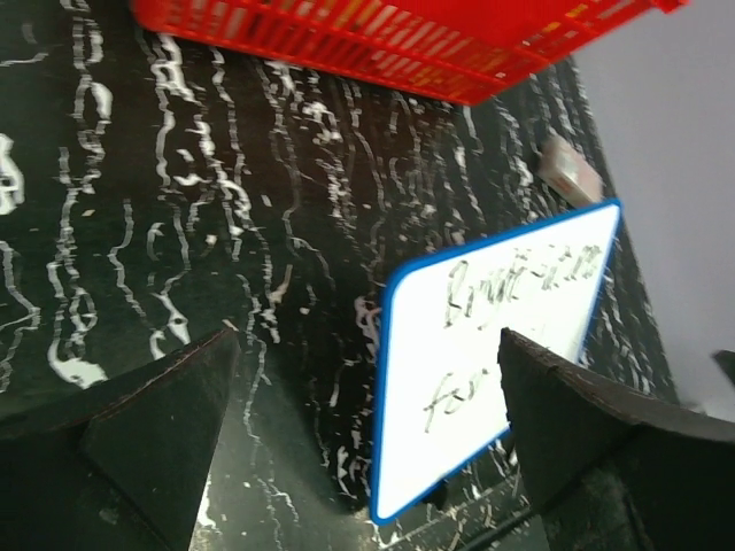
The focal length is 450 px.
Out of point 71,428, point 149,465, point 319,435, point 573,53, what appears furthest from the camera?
point 573,53

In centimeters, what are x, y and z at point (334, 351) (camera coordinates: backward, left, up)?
(-36.7, 2.8, -5.9)

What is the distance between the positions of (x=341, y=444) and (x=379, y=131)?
306 mm

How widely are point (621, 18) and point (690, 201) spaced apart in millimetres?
441

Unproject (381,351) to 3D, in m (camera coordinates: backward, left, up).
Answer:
(-0.258, -0.007, -0.041)

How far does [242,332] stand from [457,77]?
0.346 meters

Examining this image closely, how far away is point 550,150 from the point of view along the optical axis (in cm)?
62.5

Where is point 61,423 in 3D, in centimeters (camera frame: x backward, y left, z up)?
(-7.1, 5.0, -2.3)

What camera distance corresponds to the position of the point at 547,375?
0.105m

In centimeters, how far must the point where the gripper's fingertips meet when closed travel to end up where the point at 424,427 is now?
19.3

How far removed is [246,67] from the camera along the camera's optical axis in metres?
0.387

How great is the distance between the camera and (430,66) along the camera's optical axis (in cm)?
44.0

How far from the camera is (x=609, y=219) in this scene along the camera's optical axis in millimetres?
411

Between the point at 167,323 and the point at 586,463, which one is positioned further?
the point at 167,323

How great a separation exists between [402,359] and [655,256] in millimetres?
680

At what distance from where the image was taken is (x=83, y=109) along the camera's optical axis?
301 mm

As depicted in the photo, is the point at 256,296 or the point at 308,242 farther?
the point at 308,242

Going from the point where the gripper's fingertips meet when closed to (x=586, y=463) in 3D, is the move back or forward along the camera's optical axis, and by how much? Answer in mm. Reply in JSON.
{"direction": "back", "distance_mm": 63}

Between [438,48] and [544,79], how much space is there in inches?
15.13

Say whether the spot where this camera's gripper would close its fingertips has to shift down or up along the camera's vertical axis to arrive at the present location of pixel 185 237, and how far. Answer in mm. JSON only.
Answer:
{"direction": "up", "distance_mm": 50}

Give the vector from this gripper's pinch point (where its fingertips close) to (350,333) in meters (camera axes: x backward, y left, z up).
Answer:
(-0.231, 0.014, -0.026)

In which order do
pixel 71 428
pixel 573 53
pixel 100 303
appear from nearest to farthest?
pixel 71 428, pixel 100 303, pixel 573 53

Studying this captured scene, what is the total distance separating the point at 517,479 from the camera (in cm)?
46.1

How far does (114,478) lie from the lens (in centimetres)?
7.9

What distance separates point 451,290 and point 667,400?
600mm

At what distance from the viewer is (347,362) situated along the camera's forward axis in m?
0.371

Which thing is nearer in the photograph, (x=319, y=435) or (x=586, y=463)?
(x=586, y=463)
